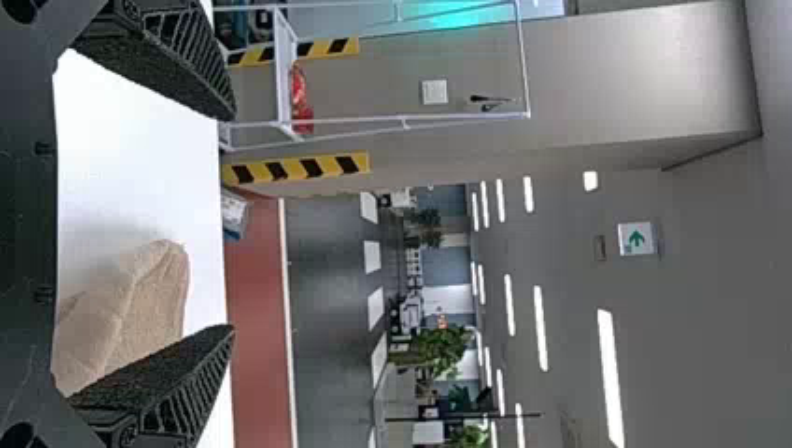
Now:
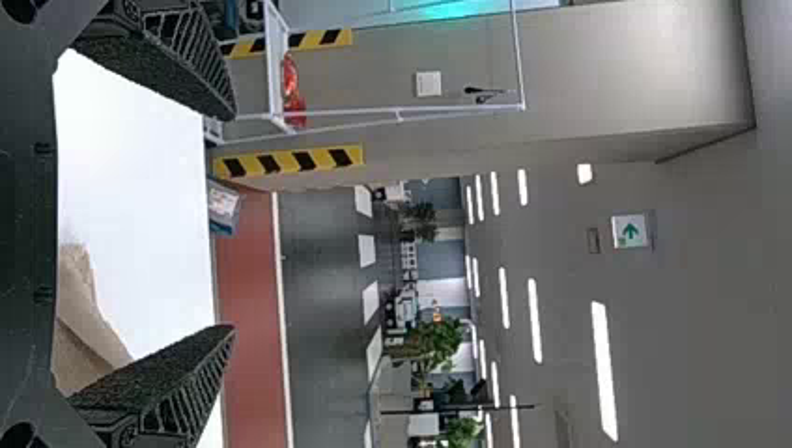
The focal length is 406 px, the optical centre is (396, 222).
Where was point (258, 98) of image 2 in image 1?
[266, 105]
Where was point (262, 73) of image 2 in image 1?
[271, 81]
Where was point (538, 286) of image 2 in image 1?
[544, 293]
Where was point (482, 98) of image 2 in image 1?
[488, 106]
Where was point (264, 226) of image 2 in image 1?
[271, 232]
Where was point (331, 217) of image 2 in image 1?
[337, 223]
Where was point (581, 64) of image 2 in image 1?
[587, 73]
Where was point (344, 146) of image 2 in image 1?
[351, 153]
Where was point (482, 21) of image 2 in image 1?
[488, 30]
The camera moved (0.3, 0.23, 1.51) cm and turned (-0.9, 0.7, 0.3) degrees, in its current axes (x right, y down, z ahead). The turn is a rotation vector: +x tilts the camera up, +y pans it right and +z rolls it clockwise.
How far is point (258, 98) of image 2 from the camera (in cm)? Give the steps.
In image 1: (266, 105)
Lens distortion: small
Corrected for the turn = (266, 105) rotated by (0.9, -0.7, -0.3) degrees = (259, 98)
Parallax in x = 259 - 258 = 1 px, too small to triangulate
Depth ≈ 210.6 cm
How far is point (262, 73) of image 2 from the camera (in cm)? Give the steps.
In image 1: (271, 81)
Lens distortion: small
Corrected for the turn = (271, 81) rotated by (0.9, -0.7, -0.3) degrees = (264, 74)
Parallax in x = 264 - 262 = 2 px, too small to triangulate
Depth ≈ 210.4 cm
